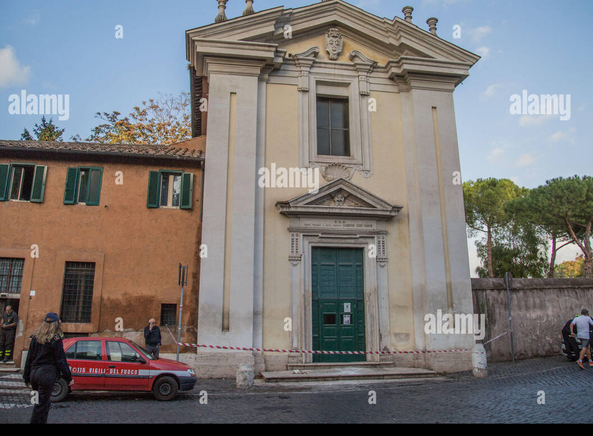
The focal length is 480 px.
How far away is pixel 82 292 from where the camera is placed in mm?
14026

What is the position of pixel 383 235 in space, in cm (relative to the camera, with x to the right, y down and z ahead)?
(262, 52, 1448)

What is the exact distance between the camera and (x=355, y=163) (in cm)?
1484

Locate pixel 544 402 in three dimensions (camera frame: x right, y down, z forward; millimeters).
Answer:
(4413, 3275, 8716)

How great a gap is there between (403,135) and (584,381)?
27.2 feet

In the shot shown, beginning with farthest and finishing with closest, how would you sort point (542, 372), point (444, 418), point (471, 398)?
point (542, 372), point (471, 398), point (444, 418)

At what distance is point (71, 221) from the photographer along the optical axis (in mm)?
14320

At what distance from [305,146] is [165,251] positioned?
529 cm

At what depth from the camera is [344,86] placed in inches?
618

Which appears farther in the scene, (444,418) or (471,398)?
(471,398)

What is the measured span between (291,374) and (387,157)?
7260 mm

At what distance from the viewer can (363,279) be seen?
14263 millimetres

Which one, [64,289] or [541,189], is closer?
[64,289]

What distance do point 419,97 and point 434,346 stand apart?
7.77 metres

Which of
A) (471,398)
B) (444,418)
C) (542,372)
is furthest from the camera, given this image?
(542,372)

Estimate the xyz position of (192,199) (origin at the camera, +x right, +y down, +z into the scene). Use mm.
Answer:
(-3253, -586, 14992)

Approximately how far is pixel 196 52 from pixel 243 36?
1516 mm

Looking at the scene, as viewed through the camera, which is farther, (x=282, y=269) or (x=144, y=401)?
(x=282, y=269)

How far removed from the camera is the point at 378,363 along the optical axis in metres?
13.4

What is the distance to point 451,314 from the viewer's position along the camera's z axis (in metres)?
14.2

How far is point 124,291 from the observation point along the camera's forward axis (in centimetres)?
1405

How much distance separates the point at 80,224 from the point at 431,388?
1073 cm

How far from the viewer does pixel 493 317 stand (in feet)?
49.8
